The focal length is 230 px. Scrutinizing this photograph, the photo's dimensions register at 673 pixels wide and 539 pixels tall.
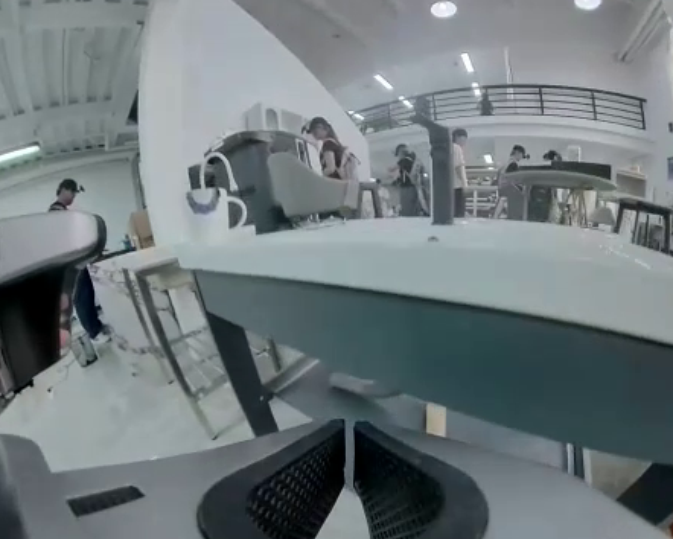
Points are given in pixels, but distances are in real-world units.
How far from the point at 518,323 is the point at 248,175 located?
1.407m

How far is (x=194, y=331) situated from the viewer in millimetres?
1284

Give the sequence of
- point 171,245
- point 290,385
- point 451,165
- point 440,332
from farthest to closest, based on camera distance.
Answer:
point 171,245
point 290,385
point 451,165
point 440,332

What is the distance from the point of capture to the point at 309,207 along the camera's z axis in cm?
96.8

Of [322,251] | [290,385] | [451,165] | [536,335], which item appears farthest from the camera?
[290,385]

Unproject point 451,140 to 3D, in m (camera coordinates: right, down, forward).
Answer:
(0.200, -0.237, 0.369)

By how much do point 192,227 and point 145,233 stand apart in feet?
7.189

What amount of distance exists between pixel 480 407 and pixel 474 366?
0.033 metres

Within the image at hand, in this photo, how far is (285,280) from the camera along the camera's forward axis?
0.205 m

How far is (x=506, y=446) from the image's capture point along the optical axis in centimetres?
26.8

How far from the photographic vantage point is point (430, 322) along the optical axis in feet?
0.415

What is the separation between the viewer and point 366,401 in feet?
1.421

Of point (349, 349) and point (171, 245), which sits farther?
point (171, 245)

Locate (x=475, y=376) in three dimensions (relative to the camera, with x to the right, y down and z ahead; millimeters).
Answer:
(84, 62, 114)

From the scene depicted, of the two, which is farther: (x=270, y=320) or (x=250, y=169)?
(x=250, y=169)

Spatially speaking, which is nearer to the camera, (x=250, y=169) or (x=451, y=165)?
(x=451, y=165)

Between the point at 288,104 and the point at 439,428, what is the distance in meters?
3.518

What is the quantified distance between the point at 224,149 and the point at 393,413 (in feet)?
4.978

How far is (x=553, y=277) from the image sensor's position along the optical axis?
0.261ft

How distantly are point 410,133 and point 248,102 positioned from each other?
4267 millimetres

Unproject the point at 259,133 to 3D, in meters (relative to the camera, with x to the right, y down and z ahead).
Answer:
(-0.422, -0.758, 1.184)

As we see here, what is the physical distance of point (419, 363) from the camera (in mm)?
137

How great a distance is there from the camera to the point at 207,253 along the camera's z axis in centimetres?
28.0
